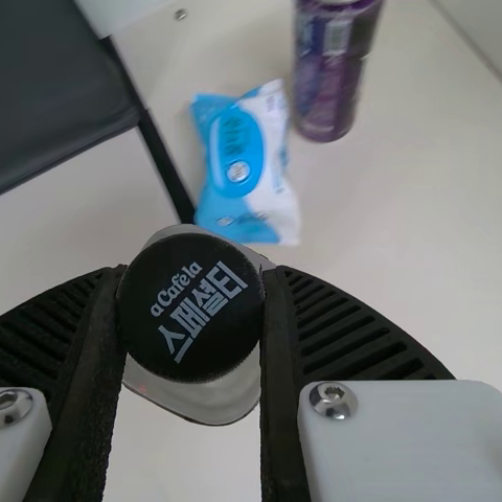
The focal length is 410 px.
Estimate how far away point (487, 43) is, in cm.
37.3
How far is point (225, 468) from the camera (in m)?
0.309
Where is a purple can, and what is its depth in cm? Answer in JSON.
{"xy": [335, 30], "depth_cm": 25.3}
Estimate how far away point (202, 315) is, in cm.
10.1
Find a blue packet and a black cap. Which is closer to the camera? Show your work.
Blue packet: at (247, 206), depth ~ 32.2 cm
Black cap: at (191, 297), depth ~ 10.1 cm
Compare the depths: 10.1 < 32.2
Closer: black cap
